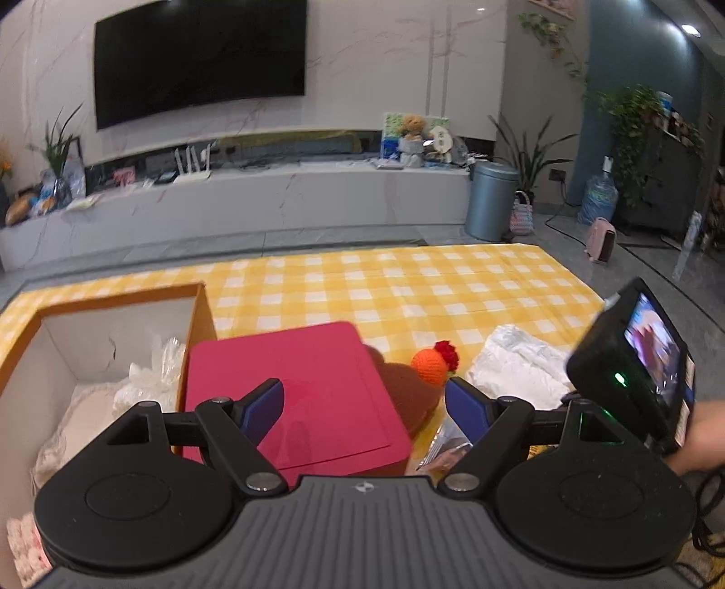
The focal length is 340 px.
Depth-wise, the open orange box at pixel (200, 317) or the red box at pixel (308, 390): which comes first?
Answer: the red box
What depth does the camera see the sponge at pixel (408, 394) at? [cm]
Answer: approx. 30 cm
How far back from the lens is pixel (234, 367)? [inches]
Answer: approx. 8 in
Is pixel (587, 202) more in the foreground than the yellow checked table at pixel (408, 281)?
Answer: no
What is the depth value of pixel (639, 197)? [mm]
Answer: approx. 1905 mm
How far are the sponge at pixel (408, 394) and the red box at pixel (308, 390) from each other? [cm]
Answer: approx. 14 cm
